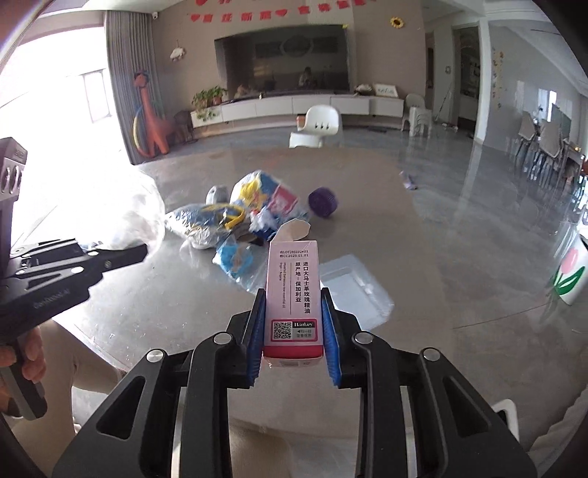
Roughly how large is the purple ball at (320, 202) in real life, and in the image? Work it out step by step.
True size ≈ 4.5 cm
Edge pixels: (312, 211), (333, 192)
Size in the image = √((333 - 312)² + (211 - 192)²) = 28 px
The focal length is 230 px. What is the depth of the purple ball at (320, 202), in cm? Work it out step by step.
Distance = focal length · true size / size in the image = 230 · 4.5 / 28 = 37.0 cm
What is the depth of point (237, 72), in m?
2.218
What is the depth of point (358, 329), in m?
0.085
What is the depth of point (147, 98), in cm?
197.8
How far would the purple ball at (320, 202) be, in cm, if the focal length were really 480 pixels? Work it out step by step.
Distance = focal length · true size / size in the image = 480 · 4.5 / 28 = 77.1 cm
